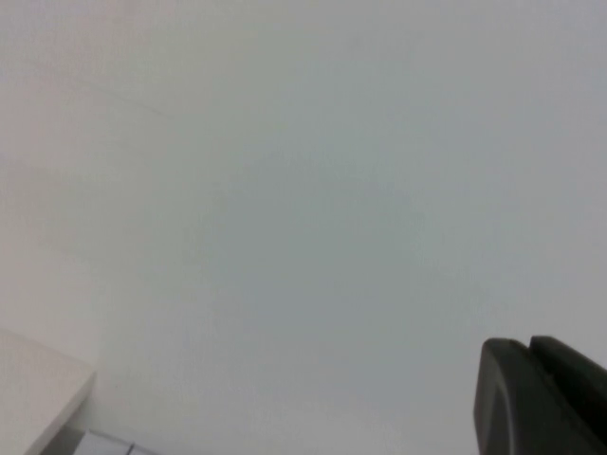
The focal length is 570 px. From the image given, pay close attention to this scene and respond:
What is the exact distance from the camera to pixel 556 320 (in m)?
0.539

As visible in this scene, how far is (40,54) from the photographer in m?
0.528

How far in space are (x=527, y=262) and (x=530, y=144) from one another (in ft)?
0.359

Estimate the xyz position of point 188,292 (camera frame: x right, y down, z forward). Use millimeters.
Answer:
(-115, 59, 591)

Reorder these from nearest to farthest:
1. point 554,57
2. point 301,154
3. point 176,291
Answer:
1. point 554,57
2. point 301,154
3. point 176,291

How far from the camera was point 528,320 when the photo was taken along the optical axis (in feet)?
1.784

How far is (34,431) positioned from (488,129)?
0.498m

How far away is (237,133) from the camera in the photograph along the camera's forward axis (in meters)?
0.525

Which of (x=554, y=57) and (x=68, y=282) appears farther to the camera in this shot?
(x=68, y=282)

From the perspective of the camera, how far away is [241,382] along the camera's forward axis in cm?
61.9

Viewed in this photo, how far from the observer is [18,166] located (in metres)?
0.568

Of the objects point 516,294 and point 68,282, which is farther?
point 68,282

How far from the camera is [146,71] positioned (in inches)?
20.47

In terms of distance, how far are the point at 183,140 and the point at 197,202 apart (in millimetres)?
60

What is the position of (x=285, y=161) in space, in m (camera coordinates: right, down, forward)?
(-0.014, -0.068, 0.526)

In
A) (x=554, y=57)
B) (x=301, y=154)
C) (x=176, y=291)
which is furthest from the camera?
(x=176, y=291)

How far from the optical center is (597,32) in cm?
45.2

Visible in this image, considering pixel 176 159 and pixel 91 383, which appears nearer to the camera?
pixel 176 159

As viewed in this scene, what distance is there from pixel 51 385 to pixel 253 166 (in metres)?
0.327

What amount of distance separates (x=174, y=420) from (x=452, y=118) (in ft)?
1.420

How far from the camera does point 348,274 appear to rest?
1.836ft

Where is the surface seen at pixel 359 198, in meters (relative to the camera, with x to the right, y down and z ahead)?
(0.055, -0.034, 0.528)

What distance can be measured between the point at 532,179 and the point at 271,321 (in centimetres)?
28.5
